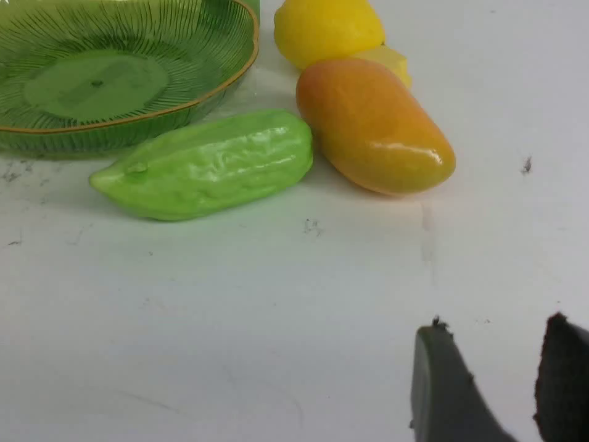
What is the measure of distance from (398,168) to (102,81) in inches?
9.90

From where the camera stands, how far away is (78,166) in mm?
352

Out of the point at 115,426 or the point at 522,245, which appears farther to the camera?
the point at 522,245

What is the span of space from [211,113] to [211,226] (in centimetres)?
11.8

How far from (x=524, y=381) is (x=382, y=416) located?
0.066 meters

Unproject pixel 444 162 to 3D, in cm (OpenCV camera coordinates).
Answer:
(8.2, -3.2, 30.8)

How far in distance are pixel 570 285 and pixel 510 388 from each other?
0.249 feet

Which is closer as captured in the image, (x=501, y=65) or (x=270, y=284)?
(x=270, y=284)

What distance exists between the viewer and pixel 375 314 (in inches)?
10.65

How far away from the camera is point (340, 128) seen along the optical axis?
32.0 cm

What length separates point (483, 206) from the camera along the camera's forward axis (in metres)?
0.332

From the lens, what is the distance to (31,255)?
11.57 inches

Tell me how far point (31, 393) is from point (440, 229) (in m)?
0.221

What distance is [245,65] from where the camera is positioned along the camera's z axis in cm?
37.7

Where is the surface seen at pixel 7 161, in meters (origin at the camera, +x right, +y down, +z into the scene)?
(-0.183, -0.038, 0.354)

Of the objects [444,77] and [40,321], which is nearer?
[40,321]

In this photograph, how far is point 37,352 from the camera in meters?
0.250

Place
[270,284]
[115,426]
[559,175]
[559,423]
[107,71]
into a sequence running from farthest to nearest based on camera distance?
[107,71] > [559,175] > [270,284] > [115,426] > [559,423]

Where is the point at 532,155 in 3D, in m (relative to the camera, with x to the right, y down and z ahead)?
(0.155, -0.042, 0.371)

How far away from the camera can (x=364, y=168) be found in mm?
314

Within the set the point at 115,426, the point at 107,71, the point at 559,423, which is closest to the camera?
the point at 559,423

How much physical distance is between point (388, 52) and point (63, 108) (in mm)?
237

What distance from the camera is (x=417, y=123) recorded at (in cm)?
31.3
